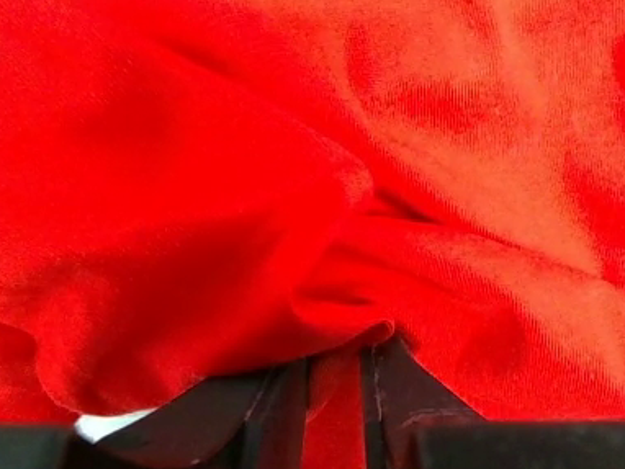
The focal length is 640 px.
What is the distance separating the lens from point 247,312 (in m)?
0.113

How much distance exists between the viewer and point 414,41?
120mm

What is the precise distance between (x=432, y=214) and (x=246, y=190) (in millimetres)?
38

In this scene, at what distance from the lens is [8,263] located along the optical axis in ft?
0.357

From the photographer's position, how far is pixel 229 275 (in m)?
0.115

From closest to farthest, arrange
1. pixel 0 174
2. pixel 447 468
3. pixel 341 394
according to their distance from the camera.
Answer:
pixel 447 468, pixel 0 174, pixel 341 394

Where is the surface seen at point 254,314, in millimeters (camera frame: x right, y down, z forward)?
(-10, 14, 113)

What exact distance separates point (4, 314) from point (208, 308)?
35 mm

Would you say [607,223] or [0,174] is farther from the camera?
[607,223]

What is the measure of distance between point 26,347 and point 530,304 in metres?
0.096

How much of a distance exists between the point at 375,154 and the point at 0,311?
0.235 feet

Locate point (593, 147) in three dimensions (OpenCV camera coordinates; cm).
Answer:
(5.9, -1.8, 13.2)

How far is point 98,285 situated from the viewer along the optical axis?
0.112 m

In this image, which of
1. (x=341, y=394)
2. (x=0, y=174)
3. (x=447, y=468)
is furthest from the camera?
(x=341, y=394)

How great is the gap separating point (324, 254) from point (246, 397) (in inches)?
1.51

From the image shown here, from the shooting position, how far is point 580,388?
0.129 m

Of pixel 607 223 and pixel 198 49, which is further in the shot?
pixel 607 223

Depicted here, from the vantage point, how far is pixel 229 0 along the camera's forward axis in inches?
4.37

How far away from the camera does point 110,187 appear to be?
112 mm

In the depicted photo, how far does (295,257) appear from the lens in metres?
0.116

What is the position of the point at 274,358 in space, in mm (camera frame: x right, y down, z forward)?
(-6, 21, 108)

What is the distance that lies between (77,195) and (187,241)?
2.0 centimetres
